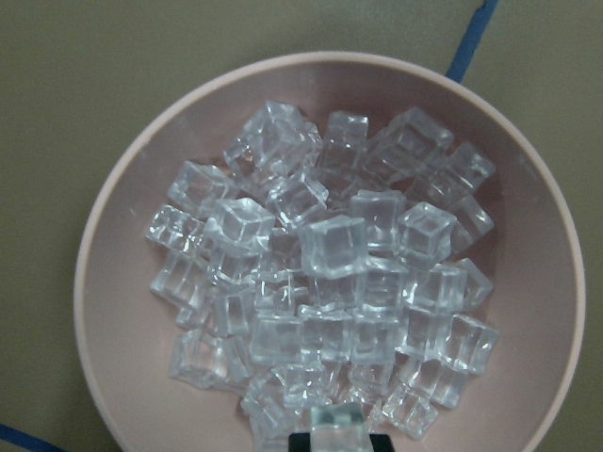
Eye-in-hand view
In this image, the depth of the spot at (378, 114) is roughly 0.21 meters.
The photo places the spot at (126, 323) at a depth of 0.20 meters.
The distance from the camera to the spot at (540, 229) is 0.18 meters.
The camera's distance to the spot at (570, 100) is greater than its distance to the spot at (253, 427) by 0.03 meters.
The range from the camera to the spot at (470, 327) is 0.21 meters.
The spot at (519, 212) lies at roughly 0.19 meters from the camera.
